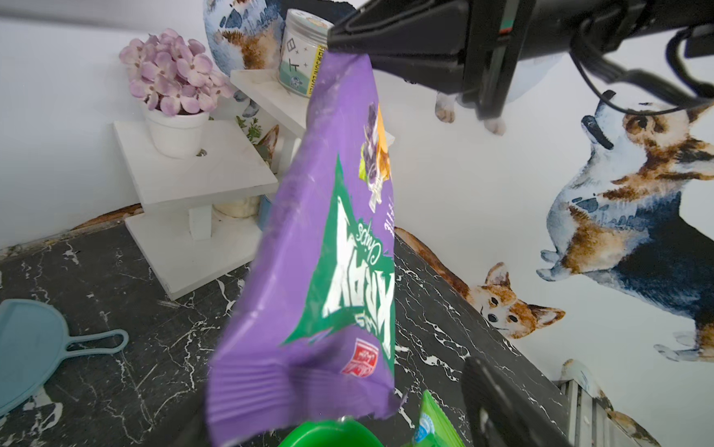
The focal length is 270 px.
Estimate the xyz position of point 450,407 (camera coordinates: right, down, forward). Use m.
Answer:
(0.143, 0.261, 0.421)

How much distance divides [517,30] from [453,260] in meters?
0.557

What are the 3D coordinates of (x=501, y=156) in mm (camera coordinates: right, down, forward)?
(272, -119, 510)

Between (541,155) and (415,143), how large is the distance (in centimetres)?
24.2

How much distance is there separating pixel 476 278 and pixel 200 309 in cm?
54.5

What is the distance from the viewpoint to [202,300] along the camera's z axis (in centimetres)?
39.3

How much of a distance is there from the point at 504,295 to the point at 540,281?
81mm

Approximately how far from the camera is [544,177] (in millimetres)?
476

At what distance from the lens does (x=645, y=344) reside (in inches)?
18.11

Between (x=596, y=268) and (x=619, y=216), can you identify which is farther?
(x=596, y=268)

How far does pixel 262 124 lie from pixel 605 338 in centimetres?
74.1

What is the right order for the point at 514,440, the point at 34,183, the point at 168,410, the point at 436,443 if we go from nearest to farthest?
the point at 514,440 → the point at 436,443 → the point at 168,410 → the point at 34,183

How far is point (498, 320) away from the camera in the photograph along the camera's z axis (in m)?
0.619

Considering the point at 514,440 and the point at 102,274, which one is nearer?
the point at 514,440

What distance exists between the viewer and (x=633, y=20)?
0.452ft

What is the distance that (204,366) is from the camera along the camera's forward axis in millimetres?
343

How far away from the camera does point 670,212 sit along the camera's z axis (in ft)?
1.273

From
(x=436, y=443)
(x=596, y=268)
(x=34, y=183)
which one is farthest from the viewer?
(x=596, y=268)

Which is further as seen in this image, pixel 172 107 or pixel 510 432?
pixel 172 107

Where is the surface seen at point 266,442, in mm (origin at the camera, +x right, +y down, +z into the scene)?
(-104, 234, 318)

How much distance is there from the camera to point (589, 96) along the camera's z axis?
40.3cm

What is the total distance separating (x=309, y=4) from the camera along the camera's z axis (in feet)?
1.490

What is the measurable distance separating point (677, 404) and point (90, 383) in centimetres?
84.3
